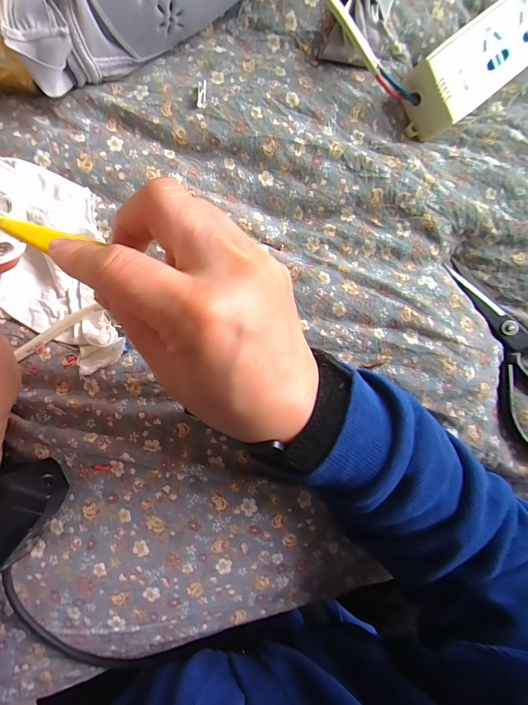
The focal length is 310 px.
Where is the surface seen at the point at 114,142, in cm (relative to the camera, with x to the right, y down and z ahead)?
(-11.4, -16.1, 23.4)

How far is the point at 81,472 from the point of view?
218 mm

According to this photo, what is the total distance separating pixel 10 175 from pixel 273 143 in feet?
0.58

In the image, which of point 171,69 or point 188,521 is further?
point 171,69

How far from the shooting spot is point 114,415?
213mm

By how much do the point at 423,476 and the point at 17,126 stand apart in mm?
367

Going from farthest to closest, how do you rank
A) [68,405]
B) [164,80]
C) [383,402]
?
[164,80]
[68,405]
[383,402]

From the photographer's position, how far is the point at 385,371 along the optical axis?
240mm

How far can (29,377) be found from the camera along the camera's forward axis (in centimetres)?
22.3

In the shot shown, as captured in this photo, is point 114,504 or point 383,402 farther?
point 114,504

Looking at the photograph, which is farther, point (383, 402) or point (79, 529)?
point (79, 529)

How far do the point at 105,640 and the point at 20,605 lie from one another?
0.220 ft

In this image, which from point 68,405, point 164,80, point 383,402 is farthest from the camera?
point 164,80

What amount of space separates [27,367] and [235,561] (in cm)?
21.0

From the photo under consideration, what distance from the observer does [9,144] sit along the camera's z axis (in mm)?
224

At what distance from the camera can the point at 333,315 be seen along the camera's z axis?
237 millimetres

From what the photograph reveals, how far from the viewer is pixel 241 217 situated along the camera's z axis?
9.56 inches

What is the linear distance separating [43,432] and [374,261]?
0.906 feet

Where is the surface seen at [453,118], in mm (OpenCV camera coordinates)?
(148, -182, 239)

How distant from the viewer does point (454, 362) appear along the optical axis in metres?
0.23

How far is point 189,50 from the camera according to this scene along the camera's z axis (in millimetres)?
245

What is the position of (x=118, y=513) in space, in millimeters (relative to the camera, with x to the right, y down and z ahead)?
(-103, 114, 216)

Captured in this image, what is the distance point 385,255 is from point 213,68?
202 mm
